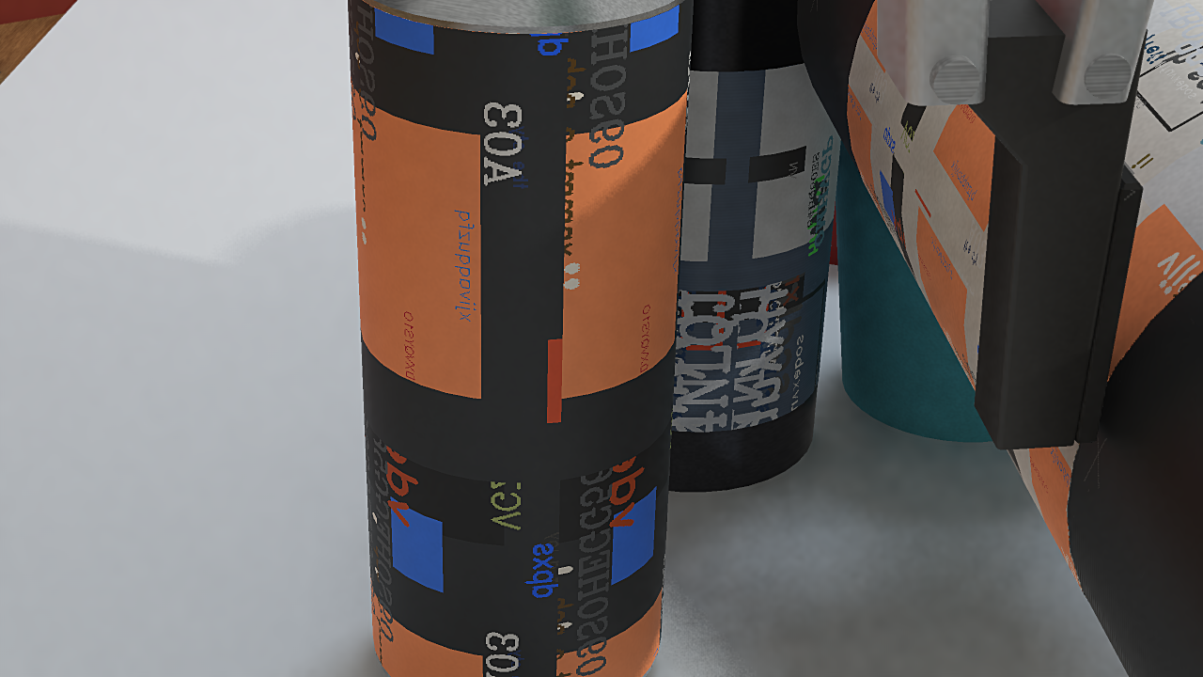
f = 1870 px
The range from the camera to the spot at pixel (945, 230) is 26.0 cm.
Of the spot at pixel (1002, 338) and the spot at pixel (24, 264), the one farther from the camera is the spot at pixel (24, 264).
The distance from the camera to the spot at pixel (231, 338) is 45.2 cm.
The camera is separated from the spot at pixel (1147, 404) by 20.1 cm.
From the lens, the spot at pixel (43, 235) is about 50.0 cm away.
